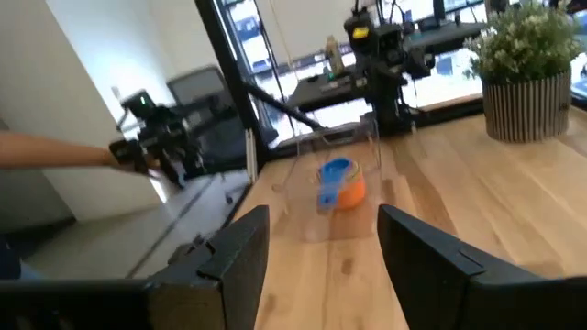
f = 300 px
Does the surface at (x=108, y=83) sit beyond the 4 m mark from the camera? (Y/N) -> N
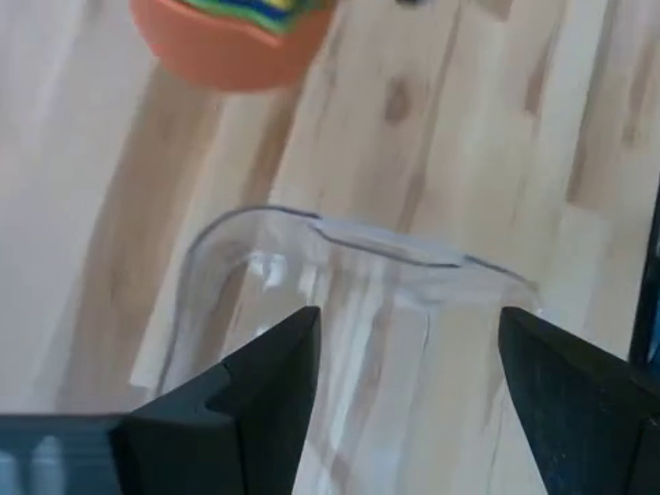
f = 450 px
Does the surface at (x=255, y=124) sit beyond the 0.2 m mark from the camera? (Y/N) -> Y
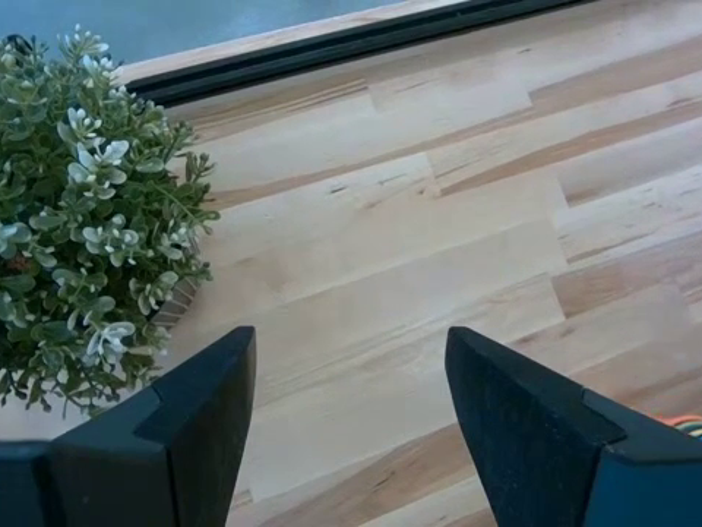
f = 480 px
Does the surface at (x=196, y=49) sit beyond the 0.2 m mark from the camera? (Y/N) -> Y
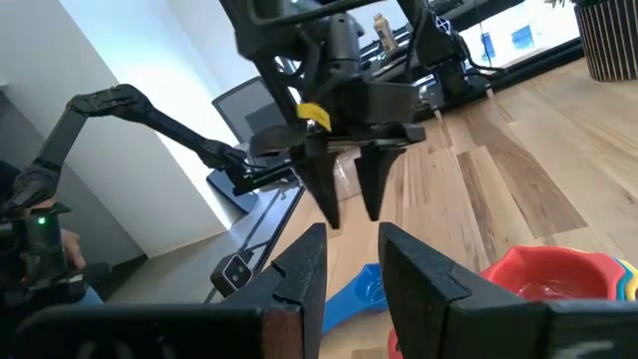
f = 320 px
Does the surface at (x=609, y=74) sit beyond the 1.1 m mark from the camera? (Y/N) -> N
